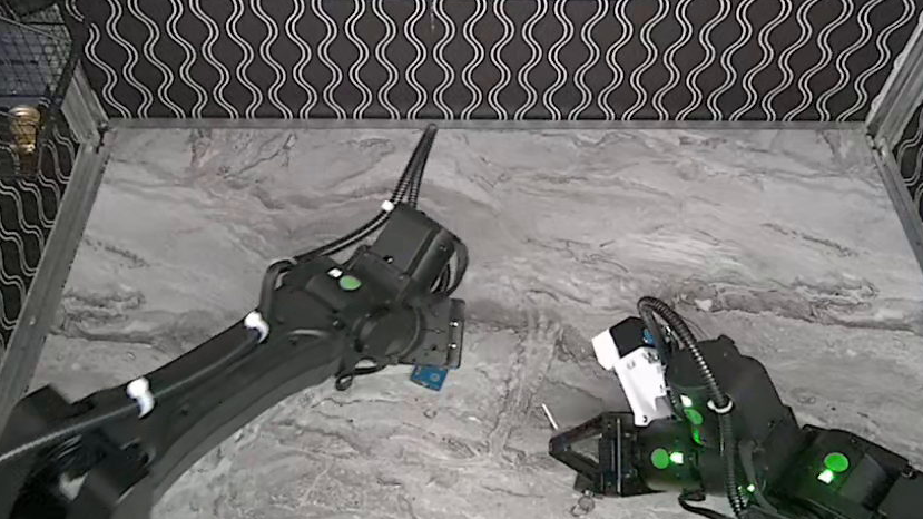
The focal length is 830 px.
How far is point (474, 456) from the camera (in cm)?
91.2
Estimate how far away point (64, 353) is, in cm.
98.9
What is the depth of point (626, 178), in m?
1.160
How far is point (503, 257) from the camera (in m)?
1.085
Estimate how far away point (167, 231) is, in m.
1.113
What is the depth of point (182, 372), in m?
0.512
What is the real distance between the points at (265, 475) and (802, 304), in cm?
67.7
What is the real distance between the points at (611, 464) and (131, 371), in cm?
59.0
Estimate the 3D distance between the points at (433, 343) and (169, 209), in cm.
52.6
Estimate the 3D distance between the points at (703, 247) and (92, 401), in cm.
82.6
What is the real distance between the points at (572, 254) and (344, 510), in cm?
42.9
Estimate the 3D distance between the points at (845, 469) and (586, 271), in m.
0.518
